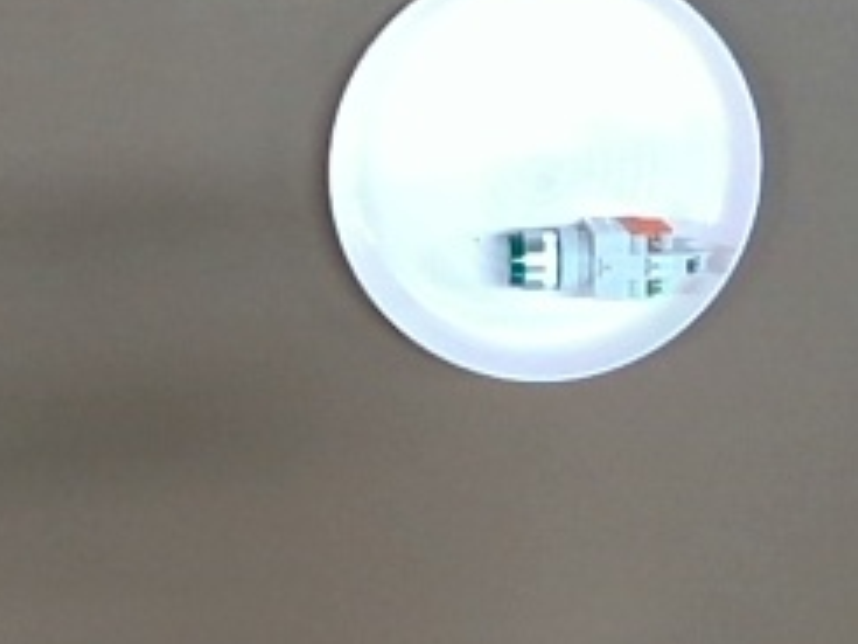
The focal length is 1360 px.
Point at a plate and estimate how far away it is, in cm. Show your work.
Position in the image: (548, 89)
Opposite edges: (330, 168), (758, 168)
Size in the image = 758 - 330 = 428 px
Actual size ≈ 18.4 cm
Depth = focal length · actual size / size in the image = 1360 · 18.4 / 428 = 58.5 cm
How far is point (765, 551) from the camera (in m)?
0.625
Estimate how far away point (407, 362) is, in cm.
61.4
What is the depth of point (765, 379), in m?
0.610
